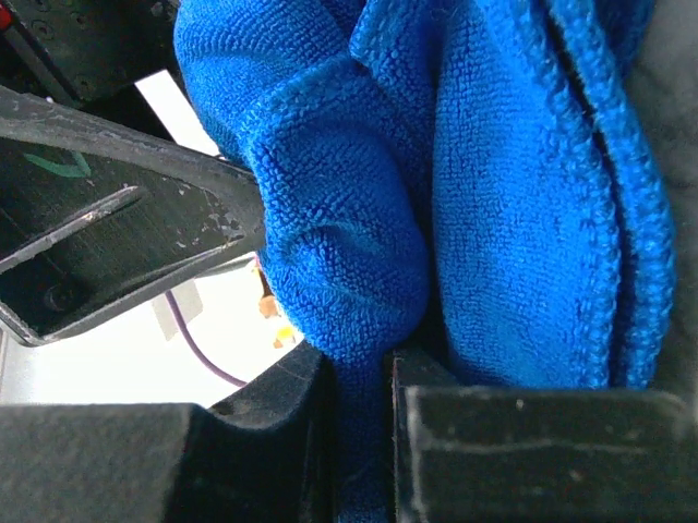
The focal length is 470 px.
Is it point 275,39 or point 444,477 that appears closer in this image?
point 444,477

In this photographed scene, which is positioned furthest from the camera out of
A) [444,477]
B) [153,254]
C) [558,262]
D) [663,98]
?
[153,254]

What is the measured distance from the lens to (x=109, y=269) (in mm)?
134

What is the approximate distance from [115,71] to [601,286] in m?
0.184

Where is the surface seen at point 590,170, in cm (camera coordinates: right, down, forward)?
(3.6, -1.4, 6.7)

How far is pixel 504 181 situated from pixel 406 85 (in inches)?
1.05

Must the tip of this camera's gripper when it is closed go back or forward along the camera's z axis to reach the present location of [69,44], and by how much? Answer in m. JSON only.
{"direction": "forward", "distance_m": 0.022}

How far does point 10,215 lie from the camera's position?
13.3cm

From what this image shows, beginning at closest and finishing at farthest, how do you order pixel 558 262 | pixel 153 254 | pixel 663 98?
pixel 663 98, pixel 558 262, pixel 153 254

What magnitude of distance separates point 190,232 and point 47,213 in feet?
0.133

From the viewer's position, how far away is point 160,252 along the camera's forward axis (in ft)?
0.411

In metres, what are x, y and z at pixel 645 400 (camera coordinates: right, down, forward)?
(0.022, 0.010, 0.033)

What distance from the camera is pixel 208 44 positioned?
0.100 metres

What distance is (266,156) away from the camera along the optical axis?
3.68 inches

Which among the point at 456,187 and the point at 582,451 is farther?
the point at 456,187

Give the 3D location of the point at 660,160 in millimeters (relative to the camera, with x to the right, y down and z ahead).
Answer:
(41, -13, 59)

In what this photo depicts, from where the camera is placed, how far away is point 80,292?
14.0 cm

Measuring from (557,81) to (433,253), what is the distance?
0.048m

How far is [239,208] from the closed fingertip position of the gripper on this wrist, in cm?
5.8

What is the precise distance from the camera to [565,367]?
0.083 metres

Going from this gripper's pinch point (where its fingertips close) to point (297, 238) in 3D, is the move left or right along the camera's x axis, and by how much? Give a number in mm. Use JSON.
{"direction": "left", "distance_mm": 18}

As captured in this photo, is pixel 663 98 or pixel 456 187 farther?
pixel 456 187

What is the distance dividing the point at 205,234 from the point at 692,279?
3.95 inches

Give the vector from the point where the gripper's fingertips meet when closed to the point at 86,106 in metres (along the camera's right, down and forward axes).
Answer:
(-0.100, -0.073, 0.026)

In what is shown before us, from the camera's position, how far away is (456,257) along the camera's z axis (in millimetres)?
100

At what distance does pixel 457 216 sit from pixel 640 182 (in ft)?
0.125

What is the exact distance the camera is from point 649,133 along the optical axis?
6.0 centimetres
